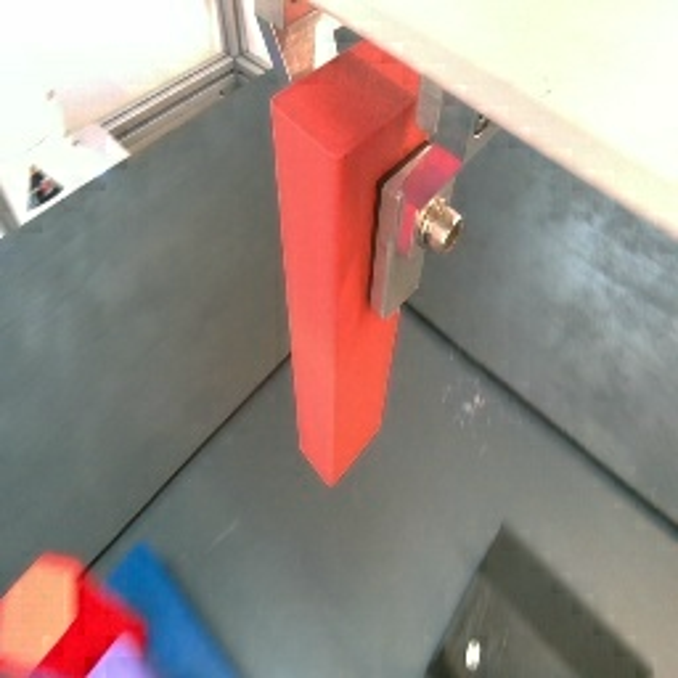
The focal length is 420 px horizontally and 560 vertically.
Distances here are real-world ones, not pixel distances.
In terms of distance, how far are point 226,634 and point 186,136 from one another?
342 millimetres

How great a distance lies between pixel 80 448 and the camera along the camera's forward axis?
0.356 meters

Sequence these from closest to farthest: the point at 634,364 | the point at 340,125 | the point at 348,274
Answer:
the point at 340,125 < the point at 348,274 < the point at 634,364

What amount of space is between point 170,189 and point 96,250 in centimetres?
8.0

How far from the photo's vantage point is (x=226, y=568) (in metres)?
0.364

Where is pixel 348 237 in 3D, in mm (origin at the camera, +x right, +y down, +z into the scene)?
(5, -23, 123)

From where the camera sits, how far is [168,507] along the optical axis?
390 millimetres

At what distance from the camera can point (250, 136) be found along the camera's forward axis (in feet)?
1.441

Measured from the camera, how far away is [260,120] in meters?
0.445

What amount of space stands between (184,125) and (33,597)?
12.63 inches

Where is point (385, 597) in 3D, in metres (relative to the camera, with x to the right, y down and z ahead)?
(0.046, 0.163, 0.352)

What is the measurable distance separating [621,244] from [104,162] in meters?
0.582

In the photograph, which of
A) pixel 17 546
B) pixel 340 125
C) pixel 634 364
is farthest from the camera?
pixel 634 364

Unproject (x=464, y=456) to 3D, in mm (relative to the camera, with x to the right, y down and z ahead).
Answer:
(133, 86, 412)

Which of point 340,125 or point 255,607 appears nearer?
point 340,125

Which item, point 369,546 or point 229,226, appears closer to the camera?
point 369,546

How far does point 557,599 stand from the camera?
0.321 m

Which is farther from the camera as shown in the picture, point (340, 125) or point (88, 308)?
point (88, 308)

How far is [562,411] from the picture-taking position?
0.414 meters

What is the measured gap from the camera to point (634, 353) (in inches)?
15.15

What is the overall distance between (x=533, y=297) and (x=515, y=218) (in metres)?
0.066

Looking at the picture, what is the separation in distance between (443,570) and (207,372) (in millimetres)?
262

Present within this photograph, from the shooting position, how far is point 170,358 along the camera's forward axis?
39.7 centimetres
